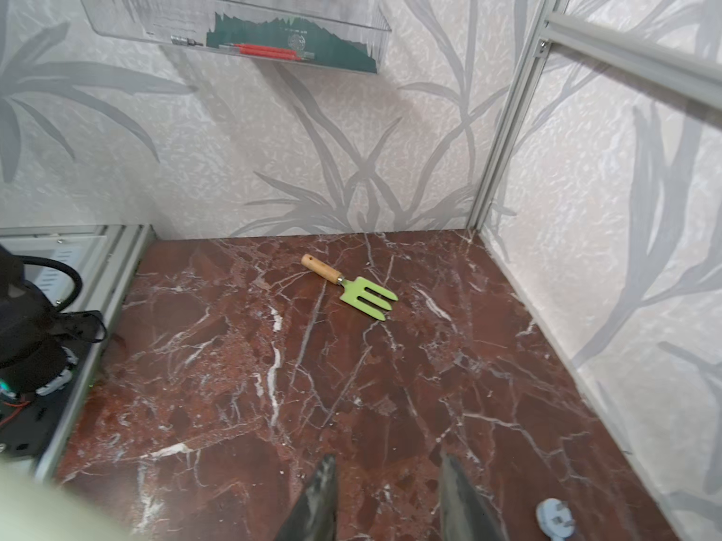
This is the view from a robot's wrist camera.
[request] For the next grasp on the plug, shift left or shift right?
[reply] Right
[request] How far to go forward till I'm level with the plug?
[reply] 6.4 inches
